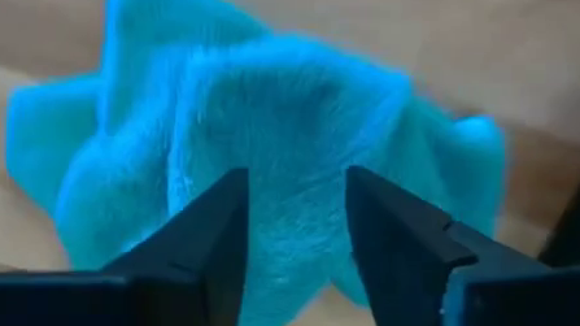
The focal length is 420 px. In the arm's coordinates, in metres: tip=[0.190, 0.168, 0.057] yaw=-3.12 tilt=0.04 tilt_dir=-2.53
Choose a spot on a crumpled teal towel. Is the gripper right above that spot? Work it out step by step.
Crumpled teal towel: at (269, 125)
Spot straight below the gripper: (294, 149)
Offset right in the image ≈ -0.008 m
Offset up in the image ≈ 0.008 m
Image right, in the arm's axes = (cos(yaw), sin(yaw)) = (cos(-3.12), sin(-3.12)) = (-1.000, -0.022)
Image up, in the arm's axes = (-sin(yaw), cos(yaw)) = (0.022, -1.000)
Move = offset right · image right + offset up · image up = -0.008 · (-1.000, -0.022) + 0.008 · (0.022, -1.000) = (0.008, -0.008) m
Target = tip + move = (0.190, 0.168) + (0.008, -0.008) = (0.198, 0.160) m
Distance to move = √(0.008² + (-0.008)²) = 0.011 m
Lined up (within 0.02 m)? 0.011 < 0.02, so yes
